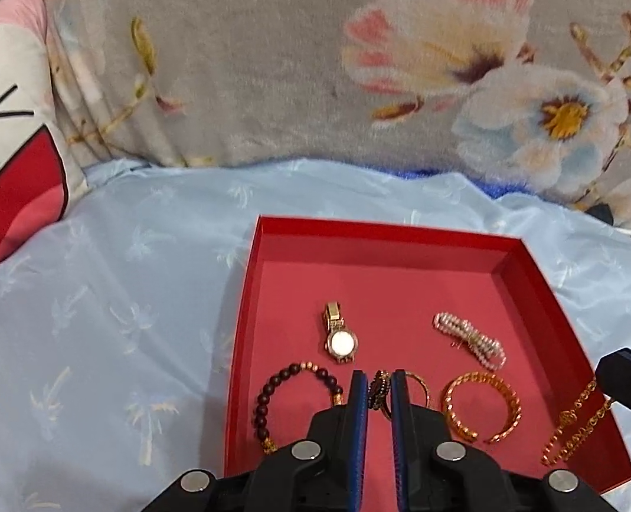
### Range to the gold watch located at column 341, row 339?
Roughly 0.251m.

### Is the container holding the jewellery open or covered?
Open

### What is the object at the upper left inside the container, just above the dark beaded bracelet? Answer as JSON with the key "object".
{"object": "wristwatch"}

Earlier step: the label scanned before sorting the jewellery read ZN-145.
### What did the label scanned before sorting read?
ZN-145

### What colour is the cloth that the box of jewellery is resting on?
Light blue

